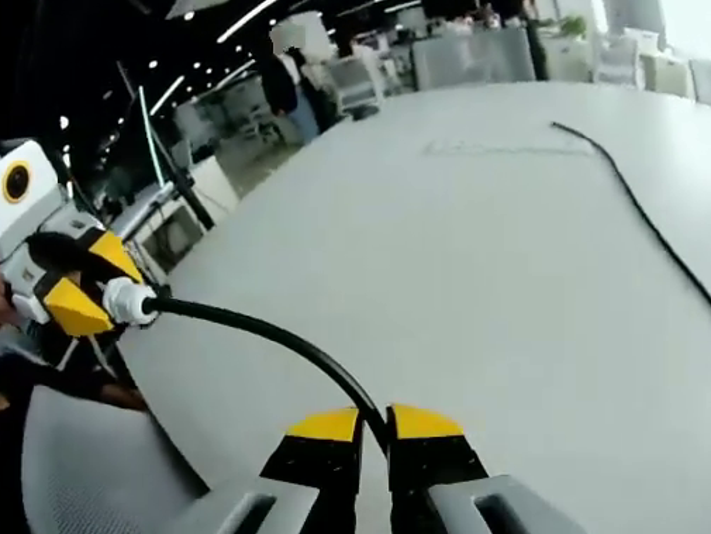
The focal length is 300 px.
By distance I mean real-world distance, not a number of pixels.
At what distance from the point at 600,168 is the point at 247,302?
1.746 ft

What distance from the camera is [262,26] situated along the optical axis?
4051mm

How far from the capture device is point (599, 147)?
0.336m

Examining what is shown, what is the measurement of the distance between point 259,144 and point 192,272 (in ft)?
16.672

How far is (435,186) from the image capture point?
411 mm

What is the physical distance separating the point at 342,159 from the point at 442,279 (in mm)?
456

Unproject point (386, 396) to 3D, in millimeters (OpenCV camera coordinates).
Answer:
(23, 99, 212)

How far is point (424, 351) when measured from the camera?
0.229 meters

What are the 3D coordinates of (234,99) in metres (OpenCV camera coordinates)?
(-2.208, -3.010, 4.449)

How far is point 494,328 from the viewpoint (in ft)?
0.712

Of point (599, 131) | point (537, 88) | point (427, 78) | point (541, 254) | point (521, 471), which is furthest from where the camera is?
point (427, 78)

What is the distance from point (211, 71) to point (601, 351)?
6.164 m

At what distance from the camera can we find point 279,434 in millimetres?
217

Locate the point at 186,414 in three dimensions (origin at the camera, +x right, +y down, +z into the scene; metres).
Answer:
(-0.189, 0.165, 0.263)

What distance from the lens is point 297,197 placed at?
1.857 feet

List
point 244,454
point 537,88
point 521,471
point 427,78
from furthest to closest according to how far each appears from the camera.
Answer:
point 427,78 > point 537,88 > point 244,454 > point 521,471

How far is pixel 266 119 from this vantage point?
14.205 ft

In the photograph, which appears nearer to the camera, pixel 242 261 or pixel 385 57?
pixel 242 261

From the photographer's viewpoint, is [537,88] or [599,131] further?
[537,88]

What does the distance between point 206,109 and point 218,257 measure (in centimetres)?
532.4

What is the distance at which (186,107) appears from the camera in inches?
161.56

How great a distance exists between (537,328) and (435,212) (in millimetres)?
208
